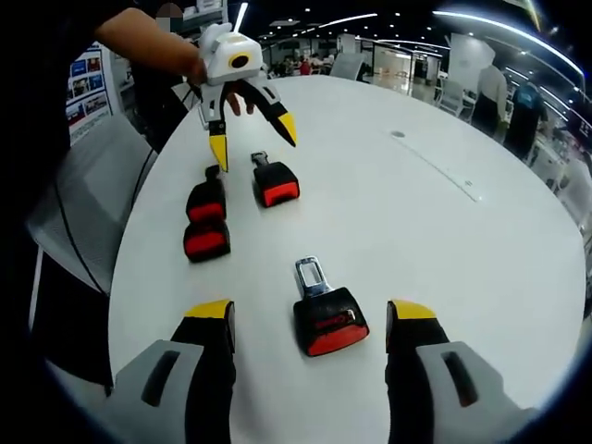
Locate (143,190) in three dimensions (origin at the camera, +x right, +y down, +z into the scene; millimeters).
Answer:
(-343, -60, 320)

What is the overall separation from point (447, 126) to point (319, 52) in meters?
5.350

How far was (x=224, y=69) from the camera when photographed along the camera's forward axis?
0.178 meters

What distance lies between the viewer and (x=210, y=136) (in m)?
0.228

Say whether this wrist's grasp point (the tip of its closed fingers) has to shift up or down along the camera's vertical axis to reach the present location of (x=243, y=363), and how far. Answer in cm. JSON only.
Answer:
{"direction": "down", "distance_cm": 5.8}

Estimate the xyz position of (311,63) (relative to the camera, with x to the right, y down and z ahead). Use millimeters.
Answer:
(222, -3558, 3466)

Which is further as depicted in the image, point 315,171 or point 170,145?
point 170,145

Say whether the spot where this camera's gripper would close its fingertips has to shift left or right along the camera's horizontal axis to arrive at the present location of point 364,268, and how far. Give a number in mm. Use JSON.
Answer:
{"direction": "right", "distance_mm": 59}

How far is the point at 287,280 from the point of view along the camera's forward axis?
0.179 meters

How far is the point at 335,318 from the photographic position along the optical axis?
124mm

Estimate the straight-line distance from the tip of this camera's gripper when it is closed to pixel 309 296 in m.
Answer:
0.024

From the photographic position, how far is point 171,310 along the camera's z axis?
15.2cm

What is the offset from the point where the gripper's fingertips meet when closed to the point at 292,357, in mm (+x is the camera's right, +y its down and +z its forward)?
(-11, 50, 2)

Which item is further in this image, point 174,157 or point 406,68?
point 406,68

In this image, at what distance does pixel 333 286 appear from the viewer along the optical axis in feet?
0.564

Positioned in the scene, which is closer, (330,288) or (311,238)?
(330,288)

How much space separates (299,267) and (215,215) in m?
0.121

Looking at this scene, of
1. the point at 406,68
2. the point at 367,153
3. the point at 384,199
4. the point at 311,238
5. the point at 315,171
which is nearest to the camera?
the point at 311,238

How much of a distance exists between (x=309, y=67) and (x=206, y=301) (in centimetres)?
481.9

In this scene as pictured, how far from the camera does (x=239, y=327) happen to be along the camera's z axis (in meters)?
0.146

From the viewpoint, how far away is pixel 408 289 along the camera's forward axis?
6.31 inches

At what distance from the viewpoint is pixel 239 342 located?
13.6 centimetres

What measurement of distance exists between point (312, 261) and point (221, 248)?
94 mm

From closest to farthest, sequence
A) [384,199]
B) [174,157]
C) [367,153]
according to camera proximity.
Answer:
[384,199] → [367,153] → [174,157]

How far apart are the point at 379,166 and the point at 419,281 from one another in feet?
0.715

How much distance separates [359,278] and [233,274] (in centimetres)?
12.5

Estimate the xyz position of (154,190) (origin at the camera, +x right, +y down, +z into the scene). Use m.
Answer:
(-0.297, -0.056, 0.312)
